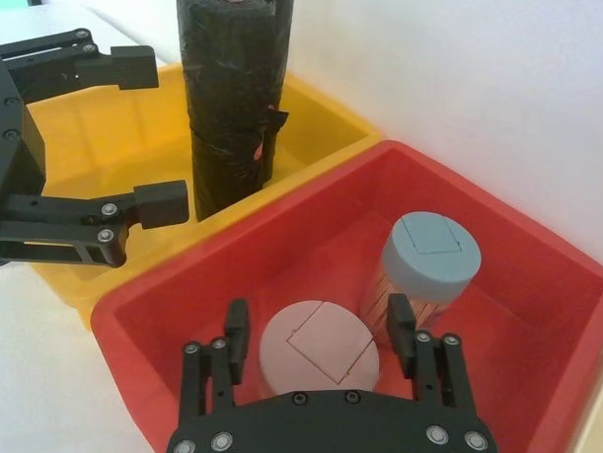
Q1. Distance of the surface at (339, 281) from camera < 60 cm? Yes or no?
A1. yes

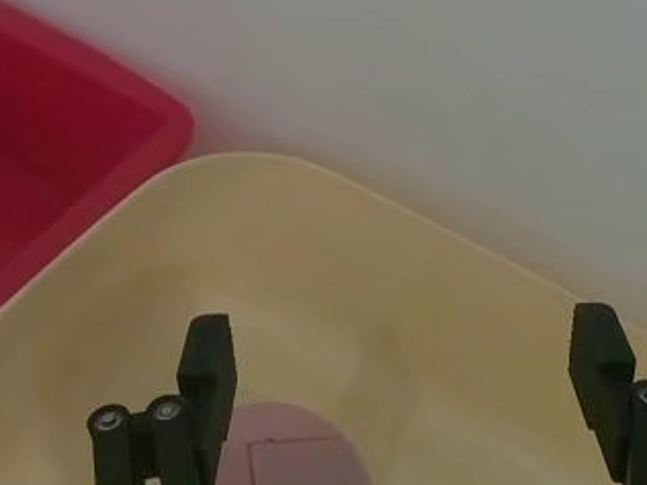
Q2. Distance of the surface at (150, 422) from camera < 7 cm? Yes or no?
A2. no

